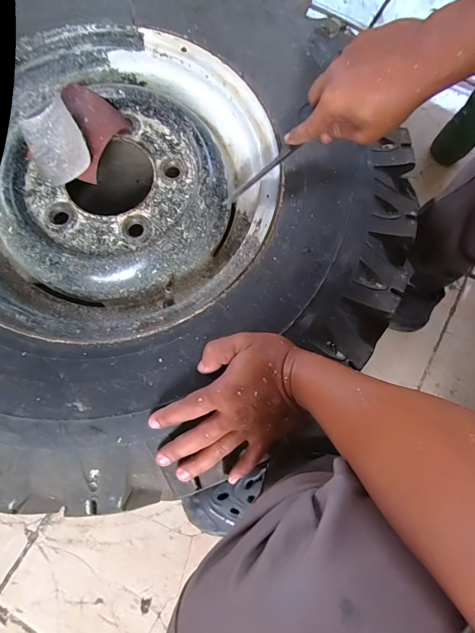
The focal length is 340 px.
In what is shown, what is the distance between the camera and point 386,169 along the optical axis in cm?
42.0

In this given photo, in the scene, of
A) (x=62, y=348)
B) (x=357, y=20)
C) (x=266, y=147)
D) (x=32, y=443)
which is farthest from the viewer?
(x=357, y=20)

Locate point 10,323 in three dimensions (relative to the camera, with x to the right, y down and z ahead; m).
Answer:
(-0.252, 0.008, 0.378)

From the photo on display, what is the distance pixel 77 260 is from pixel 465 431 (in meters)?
0.404

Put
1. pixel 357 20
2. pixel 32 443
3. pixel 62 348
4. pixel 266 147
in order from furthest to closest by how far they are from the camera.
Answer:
pixel 357 20 → pixel 266 147 → pixel 62 348 → pixel 32 443

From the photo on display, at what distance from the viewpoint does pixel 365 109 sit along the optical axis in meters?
0.297

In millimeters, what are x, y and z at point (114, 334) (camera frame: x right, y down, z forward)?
(-138, 20, 382)

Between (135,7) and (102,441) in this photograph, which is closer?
(102,441)

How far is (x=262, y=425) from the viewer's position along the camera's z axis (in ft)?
1.048

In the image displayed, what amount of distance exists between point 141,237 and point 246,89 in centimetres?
24.8

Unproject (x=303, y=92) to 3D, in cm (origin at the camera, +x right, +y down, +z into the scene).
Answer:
(8.4, -28.3, 43.0)

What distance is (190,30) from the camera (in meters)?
0.467

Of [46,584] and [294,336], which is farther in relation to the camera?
[46,584]

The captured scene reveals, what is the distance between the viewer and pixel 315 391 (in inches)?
10.64

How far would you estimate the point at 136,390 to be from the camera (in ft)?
1.101

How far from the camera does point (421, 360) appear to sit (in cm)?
57.5

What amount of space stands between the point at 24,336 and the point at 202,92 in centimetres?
41.0

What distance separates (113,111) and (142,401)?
0.390 m

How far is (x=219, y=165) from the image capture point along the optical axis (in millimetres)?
456

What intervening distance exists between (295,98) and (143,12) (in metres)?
0.247

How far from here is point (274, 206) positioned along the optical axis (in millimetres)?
423

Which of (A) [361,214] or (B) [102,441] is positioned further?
(A) [361,214]

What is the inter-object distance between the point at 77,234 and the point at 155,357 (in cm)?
20.4
